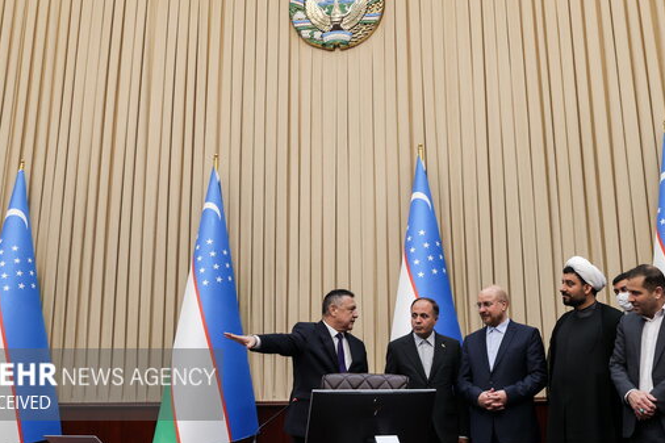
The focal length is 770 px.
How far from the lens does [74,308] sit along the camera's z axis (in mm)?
4933

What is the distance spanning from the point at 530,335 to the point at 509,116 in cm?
188

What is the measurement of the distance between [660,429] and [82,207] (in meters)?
3.78

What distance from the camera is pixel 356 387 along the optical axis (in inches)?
130

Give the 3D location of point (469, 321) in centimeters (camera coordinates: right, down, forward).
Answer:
(82, 60, 460)

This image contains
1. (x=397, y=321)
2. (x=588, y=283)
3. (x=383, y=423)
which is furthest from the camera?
(x=397, y=321)

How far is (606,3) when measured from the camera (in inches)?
195

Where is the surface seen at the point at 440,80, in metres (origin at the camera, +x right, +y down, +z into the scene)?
(0.71, -0.93, 5.07)

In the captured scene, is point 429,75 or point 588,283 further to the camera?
point 429,75

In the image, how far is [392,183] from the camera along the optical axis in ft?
16.2

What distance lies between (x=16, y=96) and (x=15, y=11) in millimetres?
682

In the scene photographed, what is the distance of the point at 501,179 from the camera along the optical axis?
4793mm

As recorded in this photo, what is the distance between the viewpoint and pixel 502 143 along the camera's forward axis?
4869mm

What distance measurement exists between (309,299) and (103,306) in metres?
1.34

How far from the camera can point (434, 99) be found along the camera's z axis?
5.05m

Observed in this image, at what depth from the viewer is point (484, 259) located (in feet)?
15.3

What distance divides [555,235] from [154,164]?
2.63 m

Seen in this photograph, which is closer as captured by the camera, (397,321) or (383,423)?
(383,423)

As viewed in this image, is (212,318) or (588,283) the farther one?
(212,318)

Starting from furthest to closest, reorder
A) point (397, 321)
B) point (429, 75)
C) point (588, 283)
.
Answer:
point (429, 75) > point (397, 321) > point (588, 283)

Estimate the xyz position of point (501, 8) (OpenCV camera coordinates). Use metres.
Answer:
(1.12, -1.41, 5.09)

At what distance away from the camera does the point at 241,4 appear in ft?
17.8

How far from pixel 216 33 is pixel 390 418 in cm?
358
